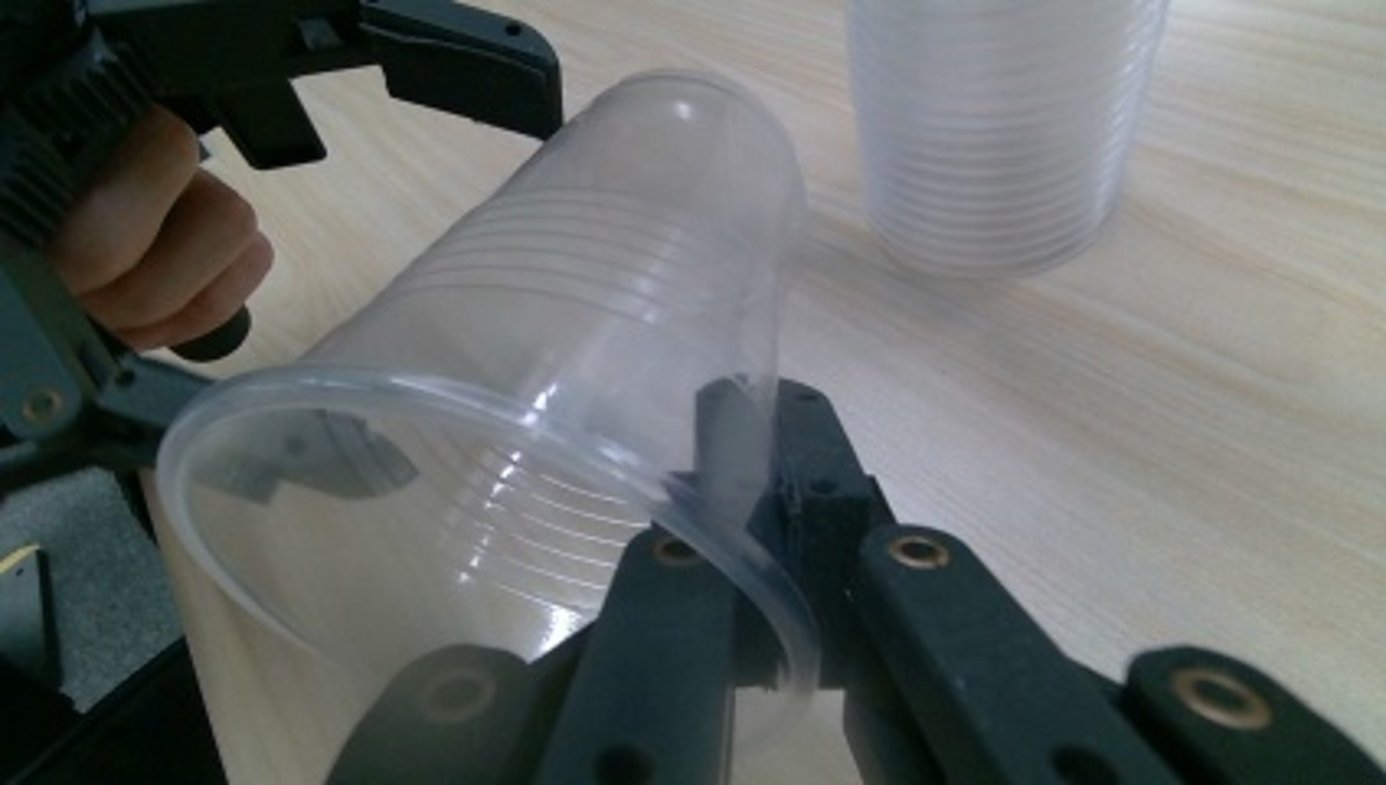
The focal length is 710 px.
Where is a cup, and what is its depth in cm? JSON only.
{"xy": [998, 83], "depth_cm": 15.2}
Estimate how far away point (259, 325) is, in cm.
27.5
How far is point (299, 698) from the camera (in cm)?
17.3
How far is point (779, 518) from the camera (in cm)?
8.2
